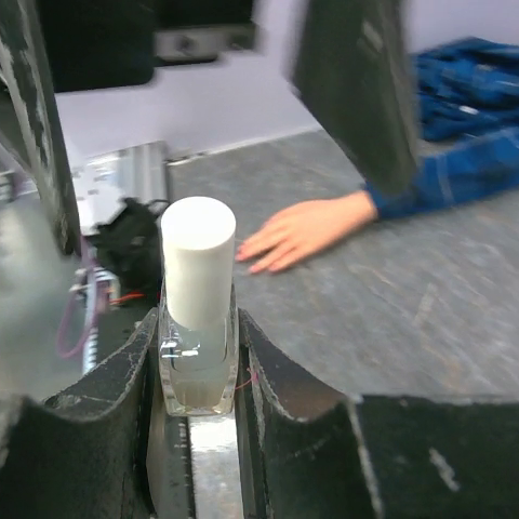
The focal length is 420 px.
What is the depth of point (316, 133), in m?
0.747
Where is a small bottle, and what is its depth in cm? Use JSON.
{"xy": [198, 313], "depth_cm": 9.9}
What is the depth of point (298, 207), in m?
0.615
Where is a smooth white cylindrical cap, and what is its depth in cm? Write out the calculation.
Position in the image: (198, 226)
Endpoints: (164, 263), (233, 263)
Size in the image = 233 - 164 = 69 px
True size ≈ 1.5 cm
Depth = focal length · true size / size in the image = 420 · 1.5 / 69 = 9.1 cm
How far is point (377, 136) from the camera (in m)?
0.113
